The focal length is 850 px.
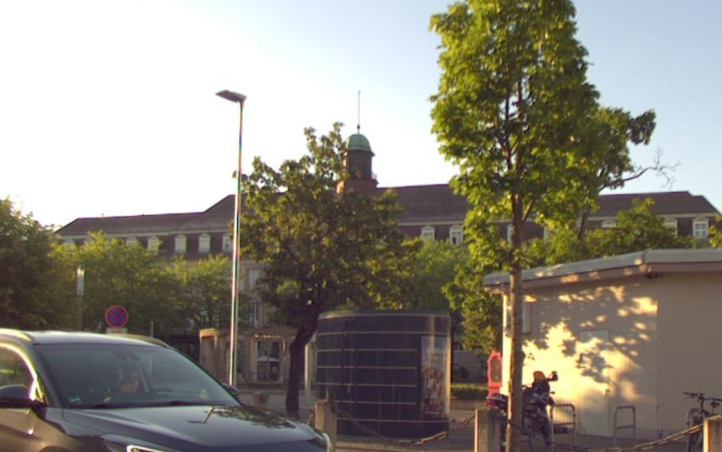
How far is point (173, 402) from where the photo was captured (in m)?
5.69

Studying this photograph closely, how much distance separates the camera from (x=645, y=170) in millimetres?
26945

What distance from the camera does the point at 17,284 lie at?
28774 millimetres

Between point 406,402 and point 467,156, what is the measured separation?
7713mm

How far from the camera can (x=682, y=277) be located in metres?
18.3

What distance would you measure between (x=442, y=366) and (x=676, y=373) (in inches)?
196

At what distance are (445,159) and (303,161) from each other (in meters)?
13.3

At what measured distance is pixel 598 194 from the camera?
40.2ft

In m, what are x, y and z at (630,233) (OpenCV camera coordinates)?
(9.16, 0.26, 29.24)

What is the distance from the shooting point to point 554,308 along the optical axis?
21.2 meters

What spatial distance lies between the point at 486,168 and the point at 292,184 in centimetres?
1247

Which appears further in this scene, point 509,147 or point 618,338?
point 618,338

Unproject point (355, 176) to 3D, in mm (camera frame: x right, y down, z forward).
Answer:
(-137, -1288, 23837)

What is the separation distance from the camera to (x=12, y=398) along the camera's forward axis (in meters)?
5.28

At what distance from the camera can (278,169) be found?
2306 cm

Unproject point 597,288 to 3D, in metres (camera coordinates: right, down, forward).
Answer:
(5.55, 1.43, 19.99)

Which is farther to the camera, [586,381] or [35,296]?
[35,296]

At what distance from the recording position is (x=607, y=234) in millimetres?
29856

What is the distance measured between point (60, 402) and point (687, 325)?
1565cm

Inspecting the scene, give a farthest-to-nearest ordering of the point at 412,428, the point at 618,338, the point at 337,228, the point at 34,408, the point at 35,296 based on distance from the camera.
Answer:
1. the point at 35,296
2. the point at 337,228
3. the point at 618,338
4. the point at 412,428
5. the point at 34,408

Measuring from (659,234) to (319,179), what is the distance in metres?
12.9

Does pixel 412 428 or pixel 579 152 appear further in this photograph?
pixel 412 428

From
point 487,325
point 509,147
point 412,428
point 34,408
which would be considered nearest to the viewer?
point 34,408
